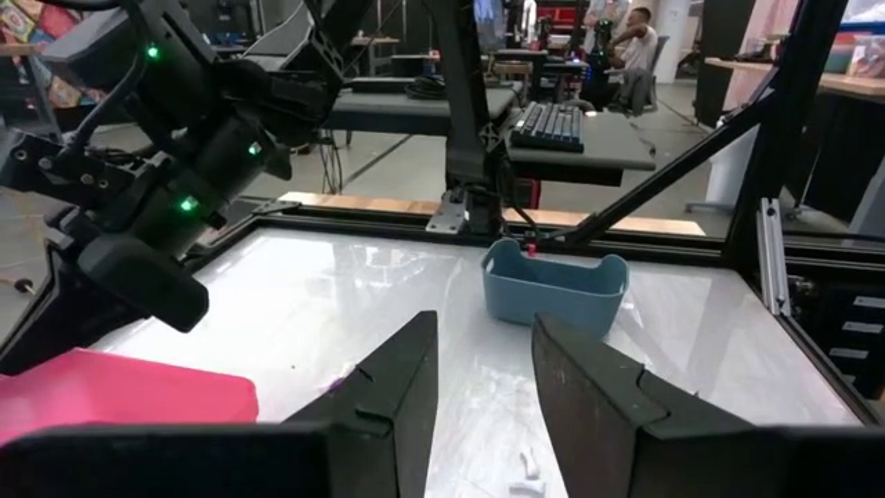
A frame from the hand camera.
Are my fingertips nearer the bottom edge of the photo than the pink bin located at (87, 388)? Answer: No
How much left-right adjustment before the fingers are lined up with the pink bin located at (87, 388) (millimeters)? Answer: Left by 295 mm
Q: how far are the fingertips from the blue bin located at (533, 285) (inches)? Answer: Approximately 14.1 in
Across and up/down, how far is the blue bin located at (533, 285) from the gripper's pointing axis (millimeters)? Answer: Right by 77 mm, down by 132 mm
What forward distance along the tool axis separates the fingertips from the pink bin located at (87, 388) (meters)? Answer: Approximately 0.196 m
